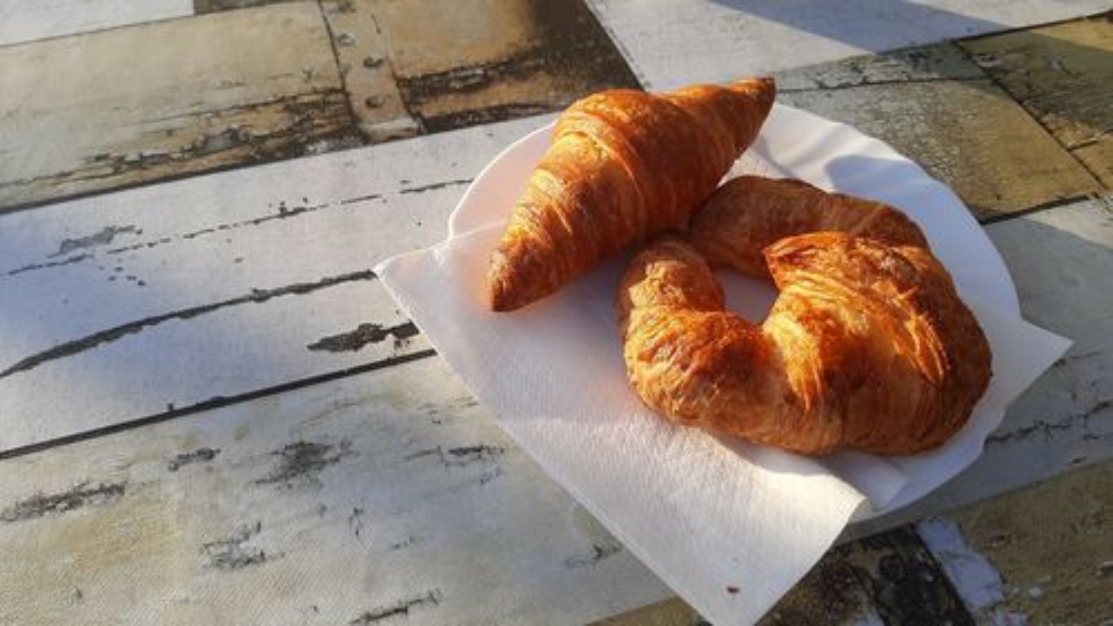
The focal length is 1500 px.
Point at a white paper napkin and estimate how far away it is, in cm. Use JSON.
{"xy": [677, 468], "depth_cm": 59.2}
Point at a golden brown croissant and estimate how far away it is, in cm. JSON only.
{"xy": [811, 348], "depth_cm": 58.2}
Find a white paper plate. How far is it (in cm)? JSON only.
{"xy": [829, 172], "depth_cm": 71.0}
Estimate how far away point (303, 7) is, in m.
0.890
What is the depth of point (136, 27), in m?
0.877
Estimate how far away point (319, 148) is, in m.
0.783
